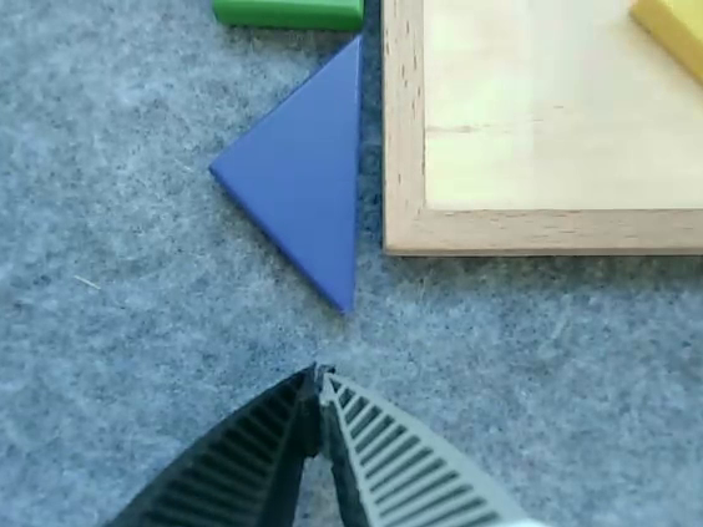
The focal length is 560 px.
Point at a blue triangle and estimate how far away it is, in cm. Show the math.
Position in the image: (302, 206)
Edges: (209, 169), (356, 173)
Size in the image = √((356 − 209)² + (173 − 169)²) = 147 px
Real size ≈ 3.3 cm
Depth = focal length × real size / size in the image = 560 × 3.3 / 147 = 12.6 cm
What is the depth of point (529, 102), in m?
0.137
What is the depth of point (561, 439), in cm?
13.2
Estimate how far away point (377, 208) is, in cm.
13.7
